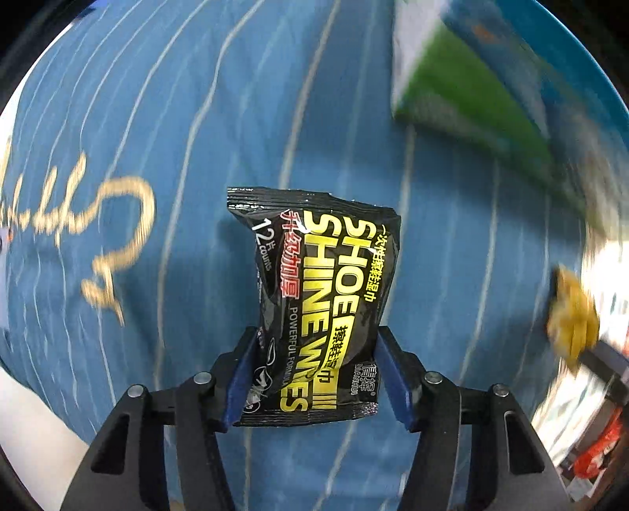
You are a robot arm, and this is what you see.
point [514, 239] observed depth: 13.1 cm
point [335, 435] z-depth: 13.3 cm
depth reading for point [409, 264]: 13.0 cm
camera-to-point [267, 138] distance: 12.8 cm
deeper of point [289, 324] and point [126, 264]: Point [126, 264]
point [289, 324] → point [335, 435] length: 10.6 cm
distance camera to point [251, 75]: 12.5 cm
